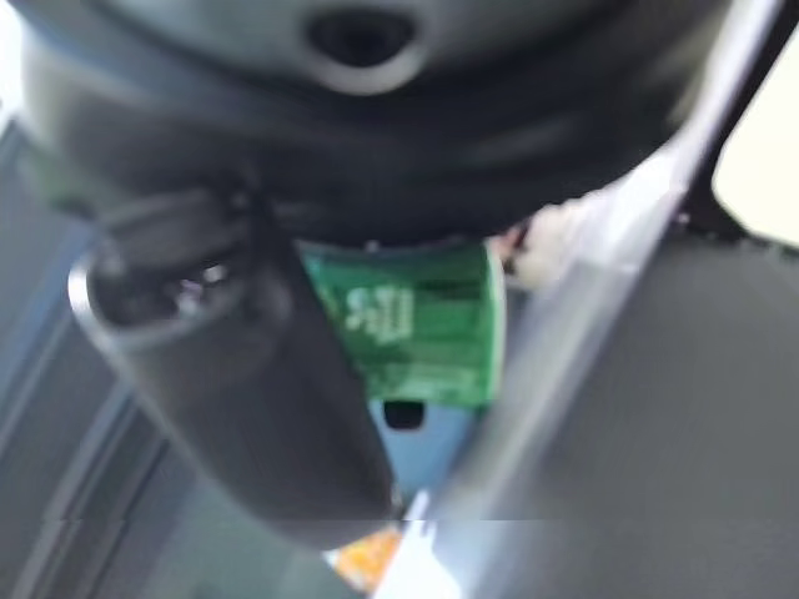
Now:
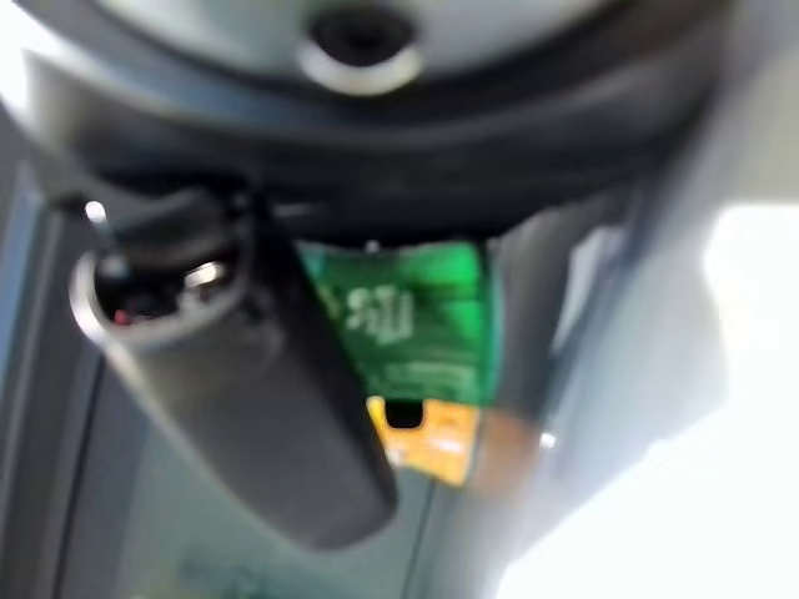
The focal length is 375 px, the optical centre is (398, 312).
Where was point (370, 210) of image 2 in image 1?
on the gripper
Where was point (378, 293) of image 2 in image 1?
moved
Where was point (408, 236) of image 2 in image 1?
on the gripper
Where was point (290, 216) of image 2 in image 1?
on the gripper
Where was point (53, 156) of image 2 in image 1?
on the gripper
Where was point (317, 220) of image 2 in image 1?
on the gripper
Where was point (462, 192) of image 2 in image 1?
on the gripper
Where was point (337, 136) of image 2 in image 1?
on the gripper
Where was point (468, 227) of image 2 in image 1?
on the gripper
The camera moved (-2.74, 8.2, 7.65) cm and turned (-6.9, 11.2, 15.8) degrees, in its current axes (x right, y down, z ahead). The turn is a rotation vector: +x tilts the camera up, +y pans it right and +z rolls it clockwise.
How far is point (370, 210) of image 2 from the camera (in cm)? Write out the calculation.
Same point in image 1: it moves with the camera, so can't triangulate
Depth ≈ 6.3 cm
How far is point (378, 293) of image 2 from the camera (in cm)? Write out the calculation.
Same point in image 1: it moved, so can't triangulate
Depth ≈ 8.0 cm
